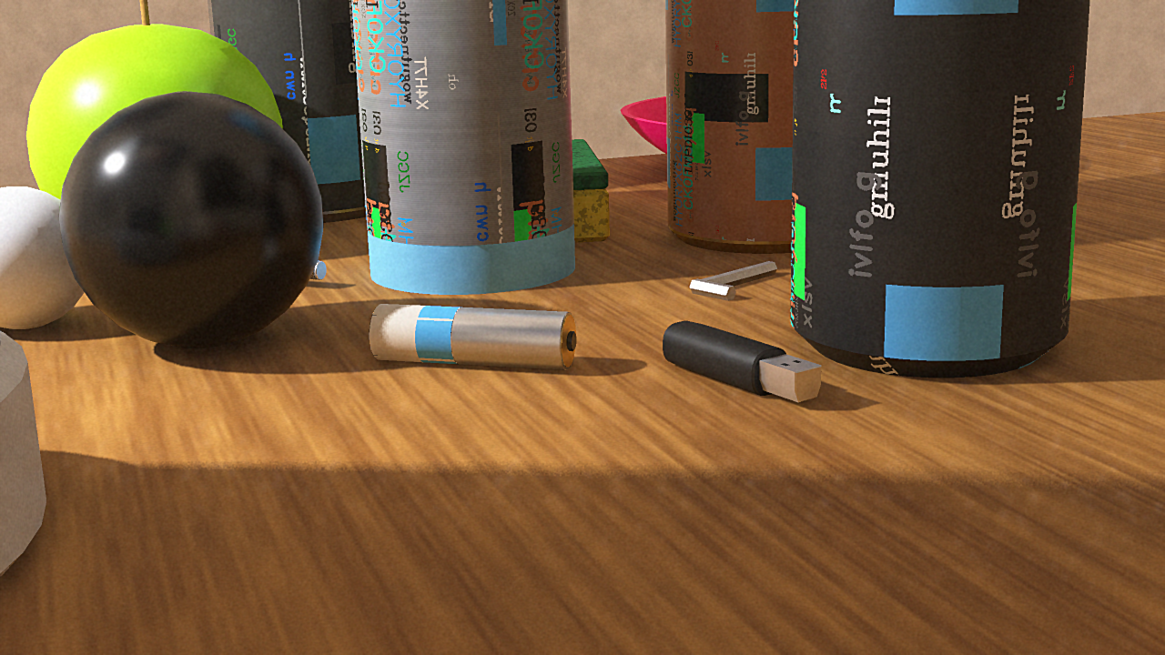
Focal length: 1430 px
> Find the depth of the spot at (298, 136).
53.1 cm
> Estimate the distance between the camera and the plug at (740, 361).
32.6 cm
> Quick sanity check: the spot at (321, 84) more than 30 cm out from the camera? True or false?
true
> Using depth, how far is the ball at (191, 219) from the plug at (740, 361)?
13.5 cm
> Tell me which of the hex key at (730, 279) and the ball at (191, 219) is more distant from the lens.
the hex key
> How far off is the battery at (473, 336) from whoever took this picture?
34.8 cm
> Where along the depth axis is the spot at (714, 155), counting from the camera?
46.5 cm
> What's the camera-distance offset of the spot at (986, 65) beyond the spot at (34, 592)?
7.4 cm
